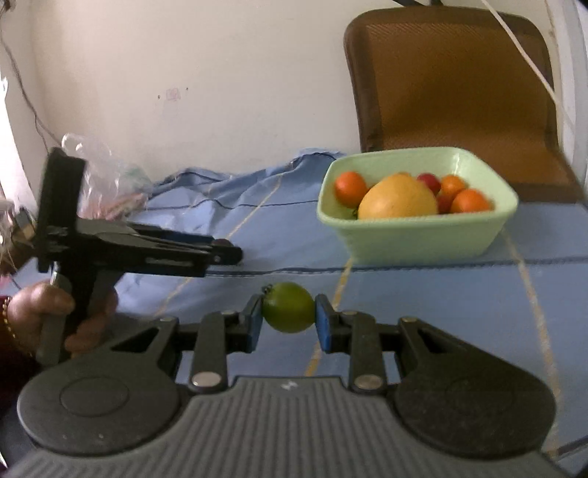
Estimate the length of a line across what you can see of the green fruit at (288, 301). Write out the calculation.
Real size ~ 2.6 cm
Endpoints: (288, 282), (288, 333)
Apparent size = 333 - 282 = 51 px
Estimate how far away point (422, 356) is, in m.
0.061
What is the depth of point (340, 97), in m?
0.401
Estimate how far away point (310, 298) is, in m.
0.135
